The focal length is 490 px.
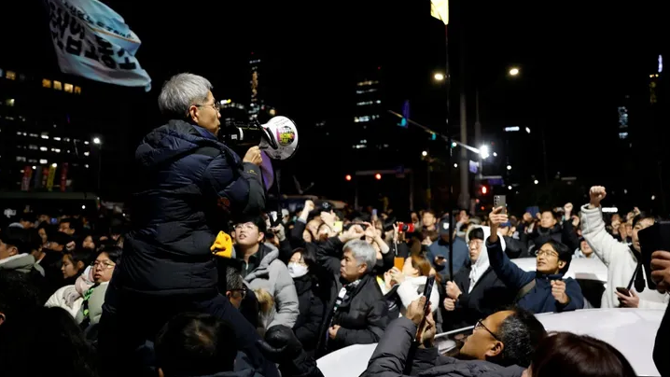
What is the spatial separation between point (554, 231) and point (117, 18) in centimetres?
950

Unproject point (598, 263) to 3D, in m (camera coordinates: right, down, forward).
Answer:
(3.45, 0.98, 6.42)

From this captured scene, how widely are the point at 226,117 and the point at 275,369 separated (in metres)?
1.61

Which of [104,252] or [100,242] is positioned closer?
[104,252]

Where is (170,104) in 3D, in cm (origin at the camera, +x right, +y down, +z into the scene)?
(-98, -50, 295)

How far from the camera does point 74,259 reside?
7053mm

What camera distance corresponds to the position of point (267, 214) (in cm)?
327

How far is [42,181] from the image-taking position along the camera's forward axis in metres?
48.0

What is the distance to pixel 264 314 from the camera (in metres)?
4.70

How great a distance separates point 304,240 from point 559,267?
15.3 ft

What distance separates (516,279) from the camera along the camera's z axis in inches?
201

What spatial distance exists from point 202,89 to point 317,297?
3377mm

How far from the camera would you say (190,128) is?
9.12ft

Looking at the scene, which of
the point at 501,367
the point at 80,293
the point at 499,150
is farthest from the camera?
the point at 499,150

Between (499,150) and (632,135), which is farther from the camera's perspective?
(632,135)

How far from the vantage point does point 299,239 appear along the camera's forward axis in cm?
907

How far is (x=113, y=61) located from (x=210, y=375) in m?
8.08

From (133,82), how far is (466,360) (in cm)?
823

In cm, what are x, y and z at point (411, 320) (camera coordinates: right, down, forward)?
(45, 78, 289)

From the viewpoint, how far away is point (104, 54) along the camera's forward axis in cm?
876

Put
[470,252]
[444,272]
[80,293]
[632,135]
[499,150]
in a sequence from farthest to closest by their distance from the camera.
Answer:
[632,135] > [499,150] > [444,272] > [470,252] > [80,293]

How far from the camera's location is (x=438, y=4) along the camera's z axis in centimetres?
711

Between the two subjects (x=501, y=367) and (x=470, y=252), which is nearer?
(x=501, y=367)
